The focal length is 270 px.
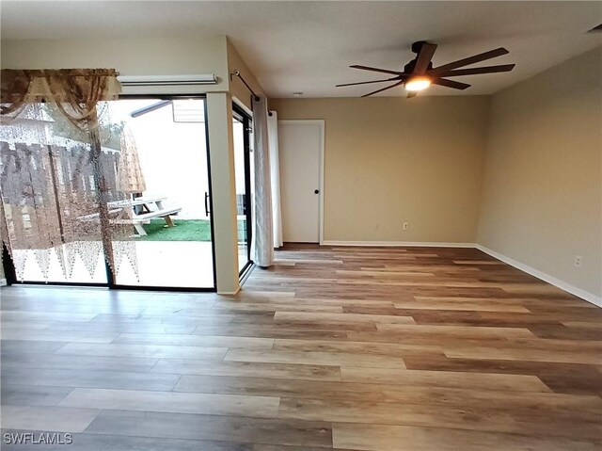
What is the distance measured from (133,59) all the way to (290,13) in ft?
5.14

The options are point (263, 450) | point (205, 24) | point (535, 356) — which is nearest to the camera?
point (263, 450)

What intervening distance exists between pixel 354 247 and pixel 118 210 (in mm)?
3549

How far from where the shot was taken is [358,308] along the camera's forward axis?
2.63 meters

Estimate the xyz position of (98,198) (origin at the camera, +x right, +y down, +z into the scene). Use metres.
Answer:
(-2.00, -0.27, 2.68)

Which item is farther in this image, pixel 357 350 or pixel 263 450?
pixel 357 350

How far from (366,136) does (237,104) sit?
2.45 meters

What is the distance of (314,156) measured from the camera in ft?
16.0

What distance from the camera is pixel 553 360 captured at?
1.90 metres

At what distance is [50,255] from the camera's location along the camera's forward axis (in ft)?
9.24

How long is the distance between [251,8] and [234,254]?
216 cm

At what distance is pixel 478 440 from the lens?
1.32 m

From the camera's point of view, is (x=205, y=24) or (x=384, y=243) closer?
(x=205, y=24)

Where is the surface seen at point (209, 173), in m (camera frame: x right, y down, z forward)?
(-0.93, -0.53, 2.77)

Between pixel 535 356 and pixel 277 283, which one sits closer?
pixel 535 356

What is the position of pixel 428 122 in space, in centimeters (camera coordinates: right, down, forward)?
(214, -172, 457)

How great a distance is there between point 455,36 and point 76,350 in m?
4.12

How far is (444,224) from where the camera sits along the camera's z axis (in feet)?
15.8

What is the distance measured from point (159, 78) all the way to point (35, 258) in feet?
7.51

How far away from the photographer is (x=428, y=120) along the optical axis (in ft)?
15.0

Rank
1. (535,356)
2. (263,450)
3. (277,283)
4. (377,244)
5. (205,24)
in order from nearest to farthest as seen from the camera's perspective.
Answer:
1. (263,450)
2. (535,356)
3. (205,24)
4. (277,283)
5. (377,244)

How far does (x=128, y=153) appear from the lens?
268 cm

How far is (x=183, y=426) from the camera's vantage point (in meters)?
1.39
